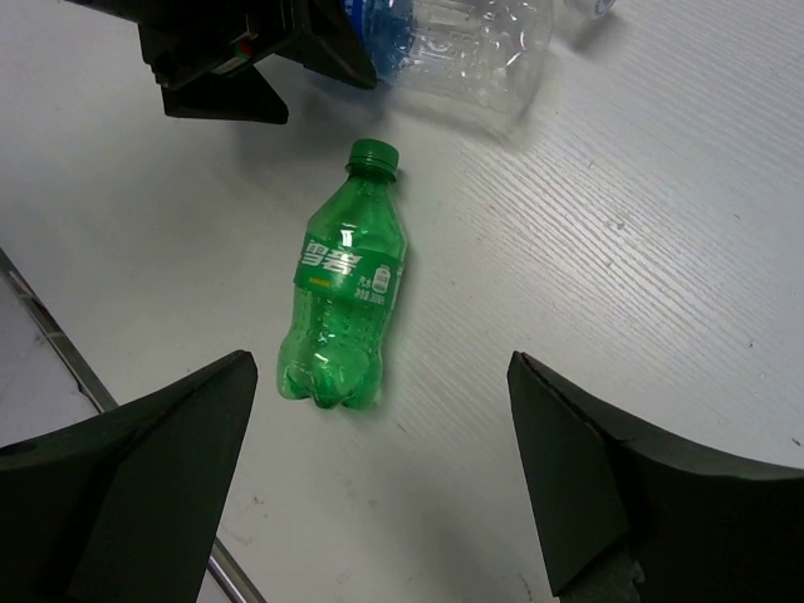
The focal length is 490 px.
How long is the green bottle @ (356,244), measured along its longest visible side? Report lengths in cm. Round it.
16 centimetres
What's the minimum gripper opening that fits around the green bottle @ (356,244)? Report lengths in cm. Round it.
6 centimetres
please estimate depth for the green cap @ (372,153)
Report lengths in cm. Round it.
29 centimetres
